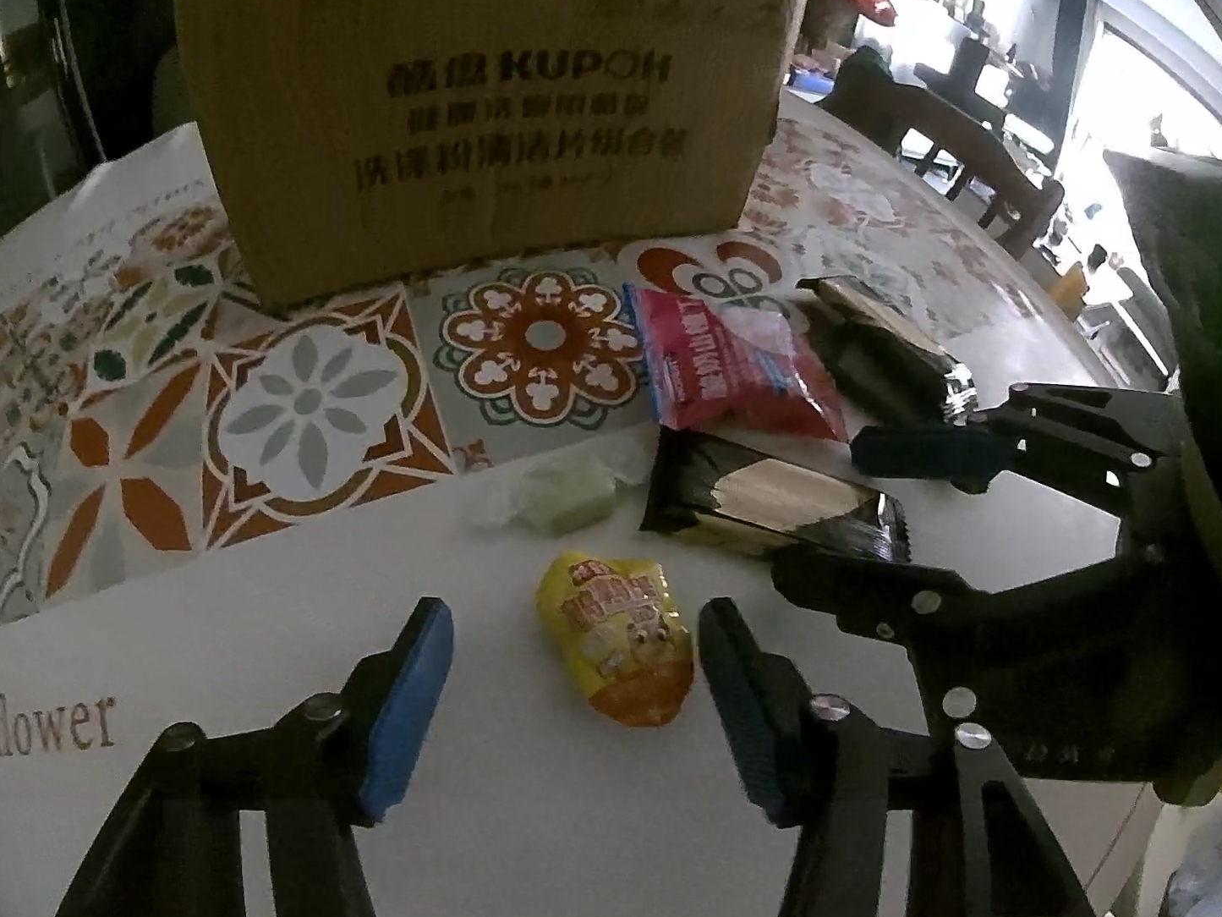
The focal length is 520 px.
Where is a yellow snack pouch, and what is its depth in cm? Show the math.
Position in the image: (614, 644)
Opposite edges: (563, 663), (677, 610)
Size in the image = sqrt((677 - 563)^2 + (663 - 610)^2) = 126 px
True size: about 3.0 cm
Depth = focal length * true size / size in the image = 520 * 3.0 / 126 = 12.4 cm
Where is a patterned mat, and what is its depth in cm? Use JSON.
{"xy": [156, 409], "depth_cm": 16.0}
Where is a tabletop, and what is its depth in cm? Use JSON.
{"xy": [495, 874], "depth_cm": 9.7}
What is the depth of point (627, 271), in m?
0.21
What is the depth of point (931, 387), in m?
0.17
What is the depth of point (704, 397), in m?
0.15
